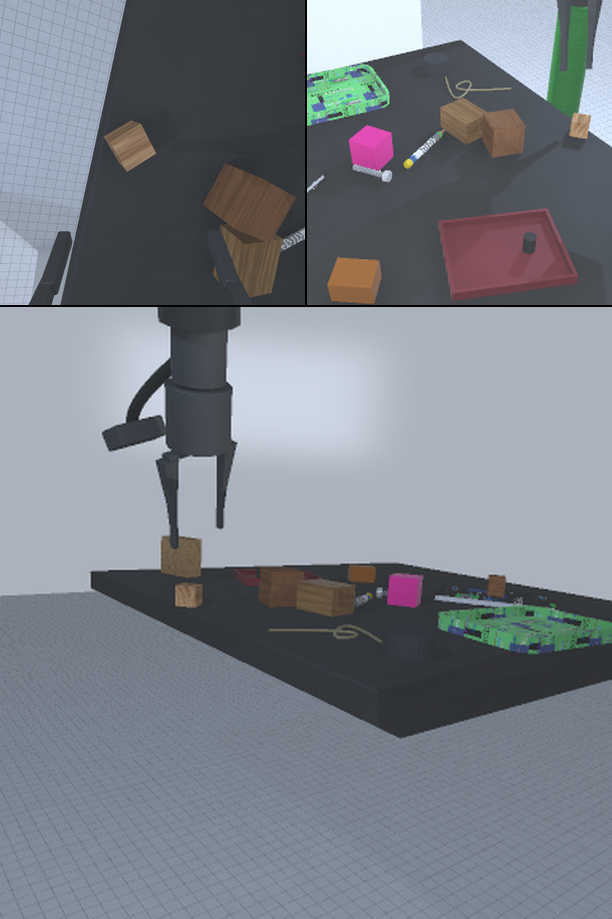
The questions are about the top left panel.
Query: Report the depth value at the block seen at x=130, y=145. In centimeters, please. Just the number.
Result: 17.2
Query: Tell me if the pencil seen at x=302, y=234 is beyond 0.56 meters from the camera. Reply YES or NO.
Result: NO.
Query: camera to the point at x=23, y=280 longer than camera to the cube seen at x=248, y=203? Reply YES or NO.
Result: YES.
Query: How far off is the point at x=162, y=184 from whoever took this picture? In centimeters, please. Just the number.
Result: 21.8
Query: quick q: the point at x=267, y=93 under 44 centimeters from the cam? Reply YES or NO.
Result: YES.
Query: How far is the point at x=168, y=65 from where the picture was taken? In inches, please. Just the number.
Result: 7.7
